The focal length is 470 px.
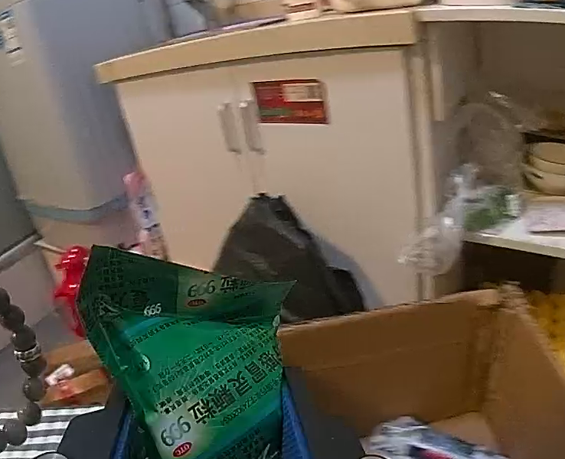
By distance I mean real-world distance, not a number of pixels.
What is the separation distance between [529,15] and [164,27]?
39.58 inches

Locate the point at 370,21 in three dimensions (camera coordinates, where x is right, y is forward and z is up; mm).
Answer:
(135, 634, 299)

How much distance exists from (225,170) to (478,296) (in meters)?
0.69

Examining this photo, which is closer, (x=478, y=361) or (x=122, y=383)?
(x=122, y=383)

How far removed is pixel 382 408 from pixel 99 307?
13.96 inches

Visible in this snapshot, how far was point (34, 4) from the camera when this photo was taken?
90.9 centimetres

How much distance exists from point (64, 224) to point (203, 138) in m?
0.58

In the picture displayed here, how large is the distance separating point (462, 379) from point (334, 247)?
20.87 inches

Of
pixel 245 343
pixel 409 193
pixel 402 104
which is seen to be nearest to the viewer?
pixel 245 343

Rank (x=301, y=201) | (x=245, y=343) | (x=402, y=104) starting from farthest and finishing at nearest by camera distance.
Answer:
(x=301, y=201) > (x=402, y=104) > (x=245, y=343)

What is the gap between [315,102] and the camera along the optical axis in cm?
77.6

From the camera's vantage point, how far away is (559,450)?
0.26m

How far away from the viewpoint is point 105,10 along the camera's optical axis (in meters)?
1.07

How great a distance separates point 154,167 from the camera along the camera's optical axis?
1085 millimetres

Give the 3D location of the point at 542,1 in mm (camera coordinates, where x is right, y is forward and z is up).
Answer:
(403, 575, 341)

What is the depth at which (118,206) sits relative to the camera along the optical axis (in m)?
1.20

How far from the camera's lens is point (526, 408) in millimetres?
316

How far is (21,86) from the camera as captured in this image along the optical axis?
3.414ft

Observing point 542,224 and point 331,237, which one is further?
point 331,237

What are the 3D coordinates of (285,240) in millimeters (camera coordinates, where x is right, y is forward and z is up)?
(5, 829, -19)

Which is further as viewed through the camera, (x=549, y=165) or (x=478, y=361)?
(x=549, y=165)

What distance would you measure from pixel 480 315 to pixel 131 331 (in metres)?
0.32

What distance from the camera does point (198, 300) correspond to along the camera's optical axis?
4.50 inches
